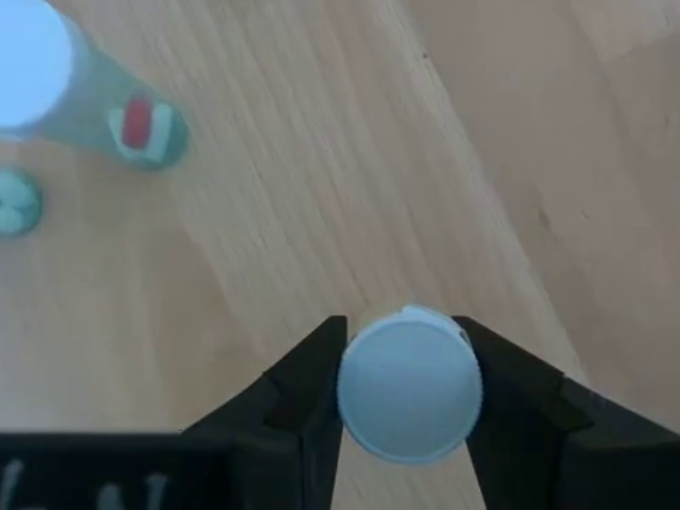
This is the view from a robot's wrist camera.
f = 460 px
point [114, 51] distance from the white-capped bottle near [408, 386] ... 13.9 centimeters
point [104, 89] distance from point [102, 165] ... 5.2 centimeters
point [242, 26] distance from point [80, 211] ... 7.9 centimeters
